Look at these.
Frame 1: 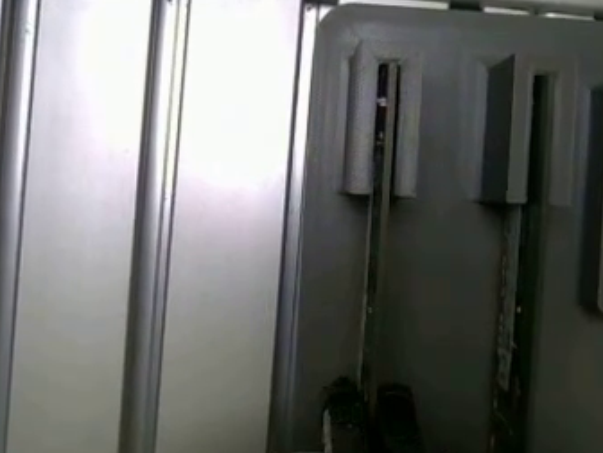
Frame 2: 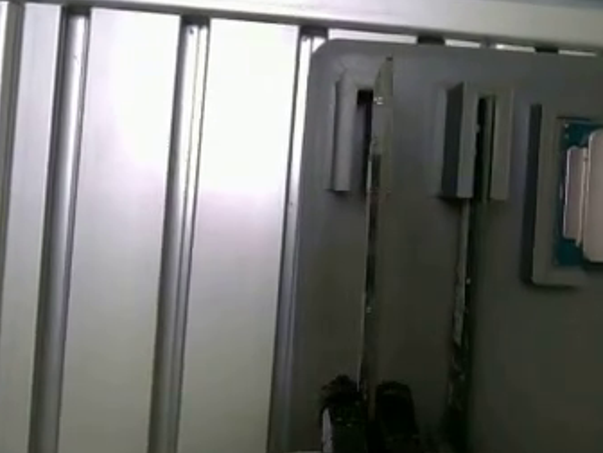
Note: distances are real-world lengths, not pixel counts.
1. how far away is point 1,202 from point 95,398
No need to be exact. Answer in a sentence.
The real-world distance between point 95,398 and point 1,202 is approximately 7 centimetres.
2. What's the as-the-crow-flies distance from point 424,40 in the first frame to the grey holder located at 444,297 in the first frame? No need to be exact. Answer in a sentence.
Going straight from point 424,40 in the first frame to the grey holder located at 444,297 in the first frame covers 7 centimetres.
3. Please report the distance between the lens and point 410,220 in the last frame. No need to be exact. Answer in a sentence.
The camera sees point 410,220 in the last frame at a depth of 23 centimetres.
